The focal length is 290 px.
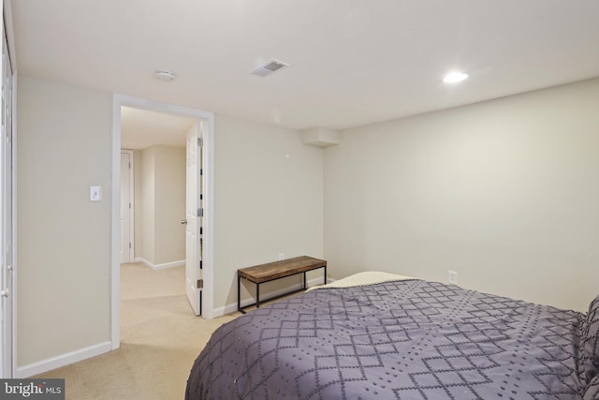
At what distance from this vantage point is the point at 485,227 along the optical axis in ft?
8.96

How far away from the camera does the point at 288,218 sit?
3.83 metres

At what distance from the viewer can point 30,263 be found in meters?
2.13

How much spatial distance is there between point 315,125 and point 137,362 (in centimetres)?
299

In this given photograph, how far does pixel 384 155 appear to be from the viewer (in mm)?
3500

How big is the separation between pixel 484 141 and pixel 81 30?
10.2 feet

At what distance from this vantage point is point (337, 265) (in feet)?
13.3

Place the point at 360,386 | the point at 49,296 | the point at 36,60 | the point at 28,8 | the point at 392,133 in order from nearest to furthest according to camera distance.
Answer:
the point at 360,386 < the point at 28,8 < the point at 36,60 < the point at 49,296 < the point at 392,133

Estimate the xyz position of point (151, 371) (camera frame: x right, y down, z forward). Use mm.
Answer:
(-1115, 1287, 2203)

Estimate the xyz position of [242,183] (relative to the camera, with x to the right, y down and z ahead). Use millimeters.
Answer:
(-647, -193, 3352)

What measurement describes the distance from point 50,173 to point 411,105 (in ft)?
10.2

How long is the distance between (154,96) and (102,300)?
5.81 feet

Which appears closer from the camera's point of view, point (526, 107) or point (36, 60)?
point (36, 60)

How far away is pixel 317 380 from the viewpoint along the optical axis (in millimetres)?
1127

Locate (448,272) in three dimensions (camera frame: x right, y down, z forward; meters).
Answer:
(1.52, 0.74, 2.99)

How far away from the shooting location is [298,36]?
1.57 m

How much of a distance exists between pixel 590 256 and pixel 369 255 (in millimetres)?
1985

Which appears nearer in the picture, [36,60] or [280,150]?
[36,60]

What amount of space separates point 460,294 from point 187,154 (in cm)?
322

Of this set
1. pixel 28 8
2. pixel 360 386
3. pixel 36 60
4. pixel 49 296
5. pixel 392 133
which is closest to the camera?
pixel 360 386

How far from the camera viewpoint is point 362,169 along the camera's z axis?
3.72 m

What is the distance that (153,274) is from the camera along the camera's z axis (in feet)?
15.6

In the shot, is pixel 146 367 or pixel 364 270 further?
pixel 364 270
